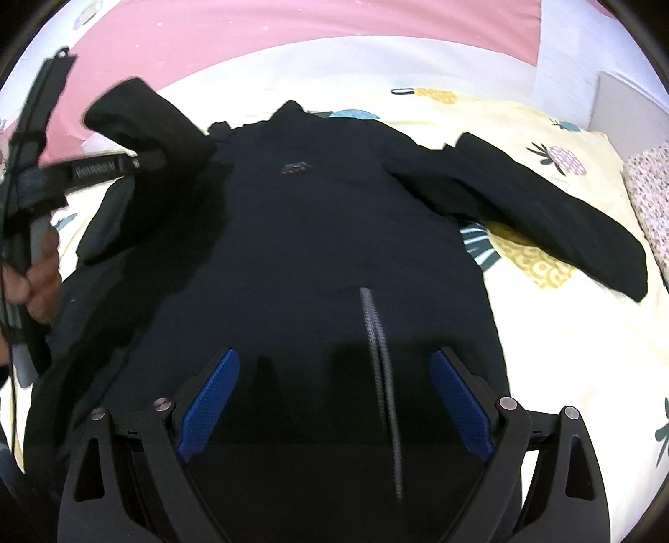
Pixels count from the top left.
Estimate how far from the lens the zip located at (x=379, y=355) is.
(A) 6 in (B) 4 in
(A) 6 in
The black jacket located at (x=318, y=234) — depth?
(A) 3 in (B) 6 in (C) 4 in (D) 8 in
(D) 8 in
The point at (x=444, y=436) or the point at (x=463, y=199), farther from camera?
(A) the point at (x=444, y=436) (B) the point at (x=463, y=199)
(B) the point at (x=463, y=199)
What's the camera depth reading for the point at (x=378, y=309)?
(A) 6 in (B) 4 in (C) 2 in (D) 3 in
(A) 6 in
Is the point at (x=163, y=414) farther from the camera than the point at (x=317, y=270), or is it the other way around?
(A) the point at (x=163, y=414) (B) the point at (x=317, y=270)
(B) the point at (x=317, y=270)
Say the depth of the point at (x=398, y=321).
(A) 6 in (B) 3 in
(A) 6 in
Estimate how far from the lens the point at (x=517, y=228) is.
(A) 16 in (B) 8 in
(B) 8 in
